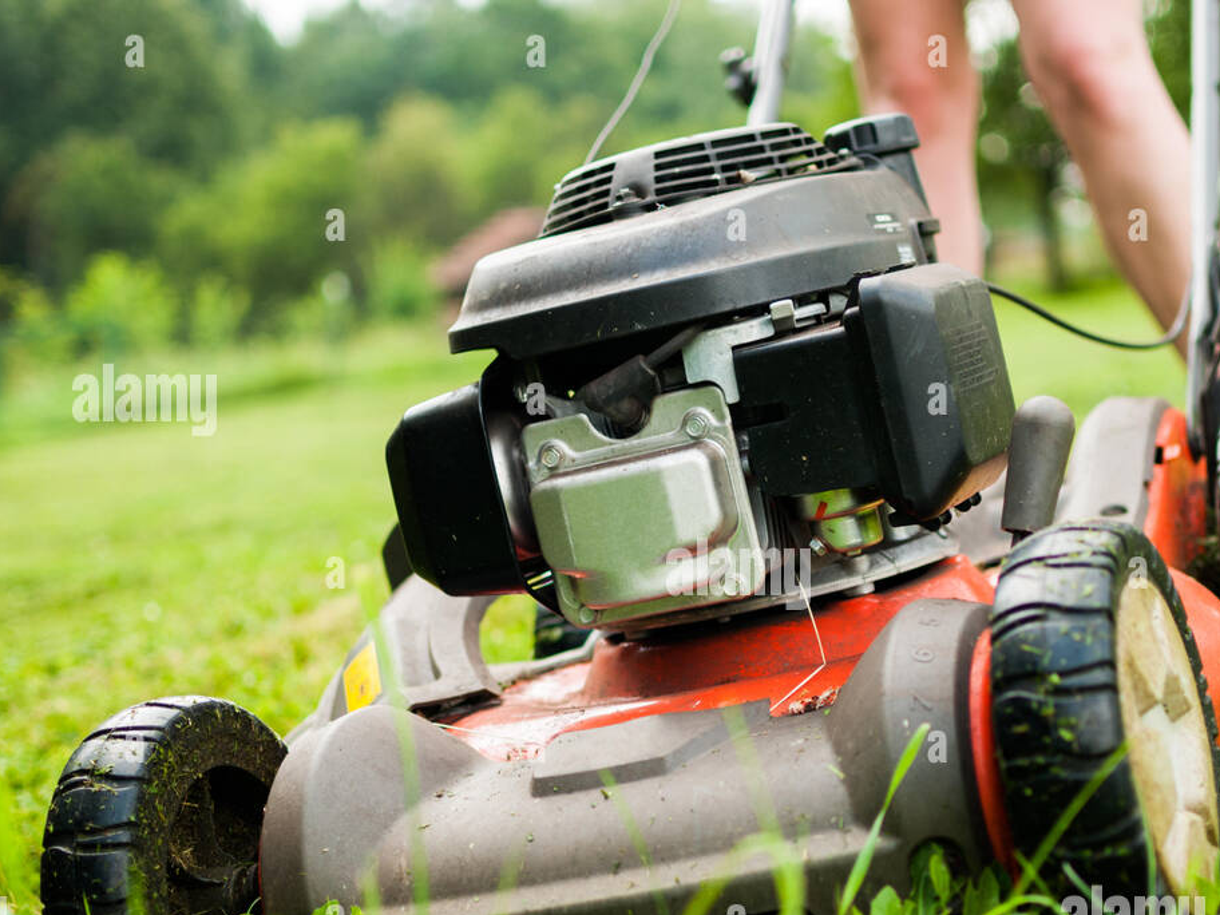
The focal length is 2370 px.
[request] nearer the camera? the engine cover near (x=713, y=388) or the black cable near (x=1097, y=336)
1. the engine cover
2. the black cable
[reply] 1.
[request] Tell me which of the control lever near (x=1036, y=463) and the black tire near (x=1085, y=710) is more distant from the lens.
1. the control lever
2. the black tire
[reply] 1.
[request] Find the true width of the control lever near (x=1036, y=463).
1. 0.03 m
2. 0.05 m
3. 0.02 m
[reply] 1.
[request] Measure how far the black cable near (x=1097, y=336) and the black tire near (x=1085, y=710) are from each other.
1. 4.60 m
2. 0.73 m
3. 1.35 m
4. 2.49 m
[reply] 2.
[request] How long would the wheel hub near (x=1165, y=736) be if I held it up to a ruler?
1. 0.09 m
2. 0.16 m
[reply] 2.
[request] Edge to edge, how wide is the engine cover near (x=713, y=388)?
1. 0.25 m
2. 0.36 m
[reply] 2.
